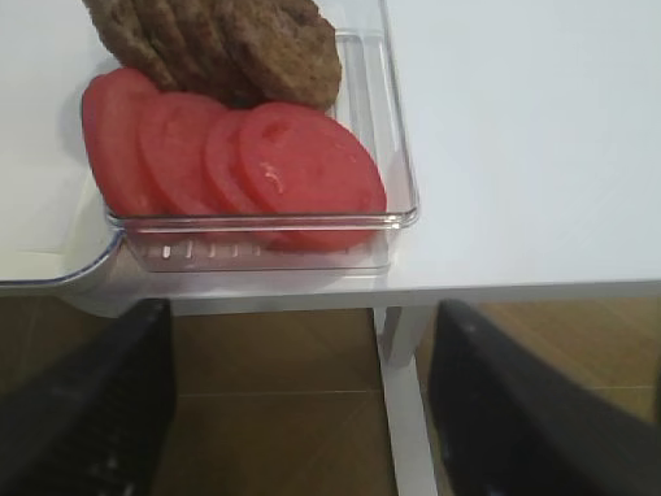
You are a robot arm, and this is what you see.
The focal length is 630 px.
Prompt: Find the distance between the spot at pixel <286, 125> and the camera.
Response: Maybe 11.7 inches.

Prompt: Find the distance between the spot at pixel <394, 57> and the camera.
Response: Maybe 14.9 inches.

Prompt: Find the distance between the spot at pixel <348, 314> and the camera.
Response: Maybe 44.2 inches.

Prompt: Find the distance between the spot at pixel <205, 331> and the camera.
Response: Maybe 43.6 inches.

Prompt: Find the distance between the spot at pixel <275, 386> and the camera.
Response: Maybe 41.8 inches.

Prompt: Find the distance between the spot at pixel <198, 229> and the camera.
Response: Maybe 10.5 inches.

